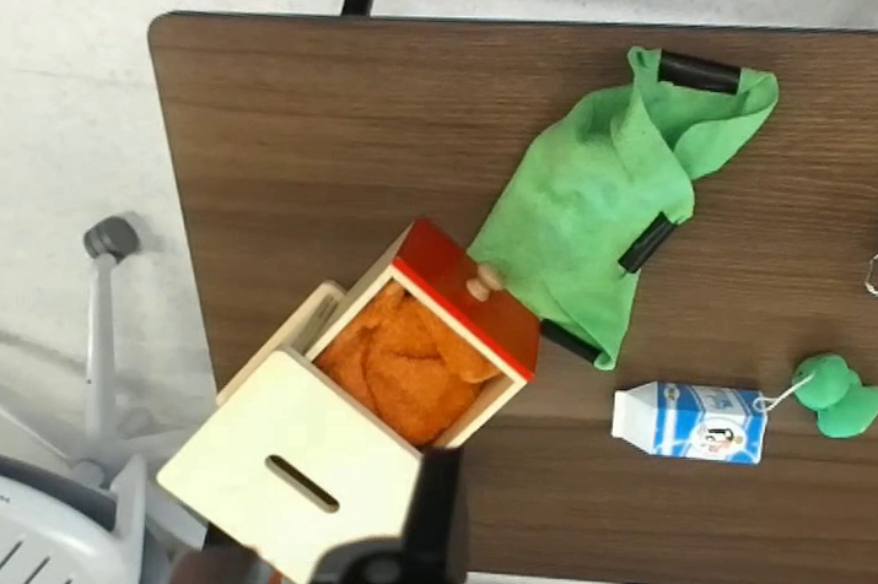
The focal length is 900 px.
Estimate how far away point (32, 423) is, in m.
1.600
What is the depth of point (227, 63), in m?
0.585
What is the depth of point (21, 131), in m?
1.398
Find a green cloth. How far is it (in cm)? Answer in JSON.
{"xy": [652, 133], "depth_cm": 52.4}
